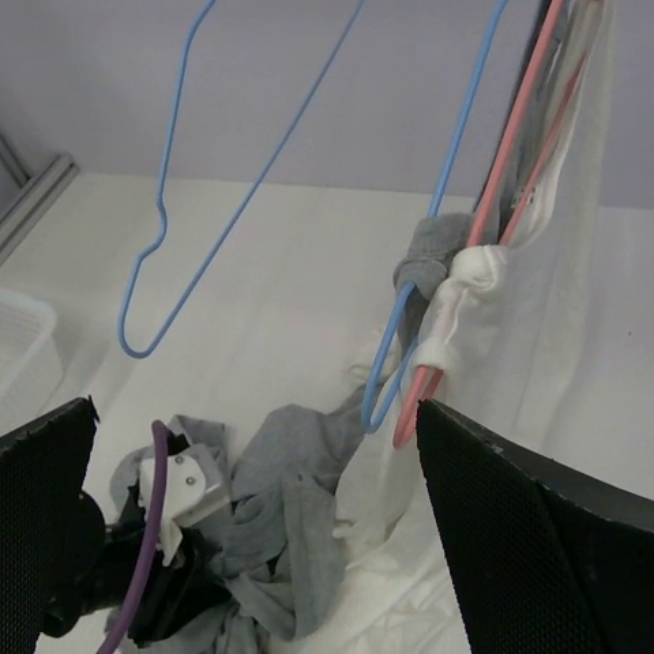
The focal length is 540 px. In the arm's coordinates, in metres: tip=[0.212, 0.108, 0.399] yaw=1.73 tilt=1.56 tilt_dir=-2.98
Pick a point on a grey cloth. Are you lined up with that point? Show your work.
Grey cloth: at (281, 564)
Spot straight below the gripper: (344, 633)
Gap right in the image ≈ -0.046 m
Gap up in the image ≈ 0.052 m
Image right, in the arm's axes = (cos(yaw), sin(yaw)) = (cos(1.73), sin(1.73)) = (-0.159, 0.987)
Image up, in the arm's axes = (-sin(yaw), cos(yaw)) = (-0.987, -0.159)
Move = gap right * image right + gap up * image up = -0.046 * (-0.159, 0.987) + 0.052 * (-0.987, -0.159) = (-0.044, -0.054) m
New position = tip + move = (0.212, 0.108) + (-0.044, -0.054) = (0.168, 0.054) m
Distance to move = sqrt((-0.044)^2 + (-0.054)^2) = 0.070 m
Lined up (within 0.02 m)? 0.070 >= 0.02, so no
